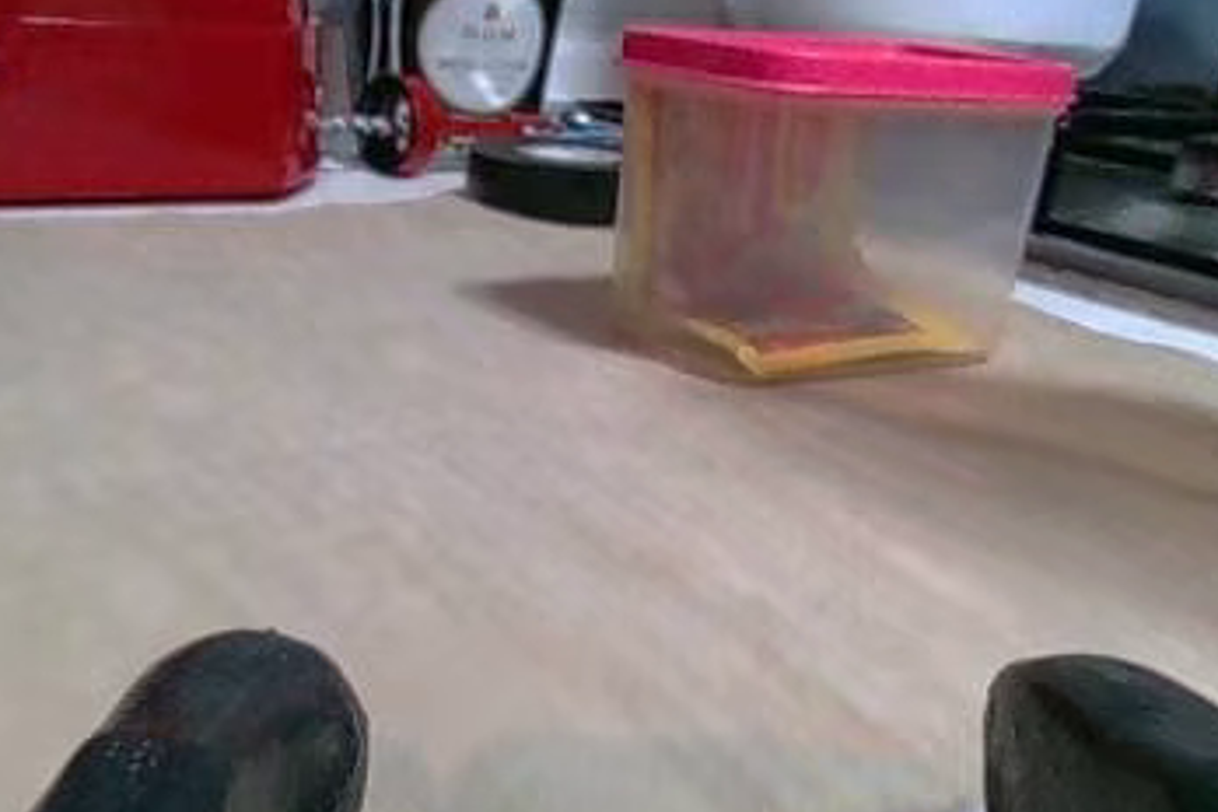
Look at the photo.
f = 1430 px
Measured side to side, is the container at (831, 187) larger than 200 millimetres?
Nope.
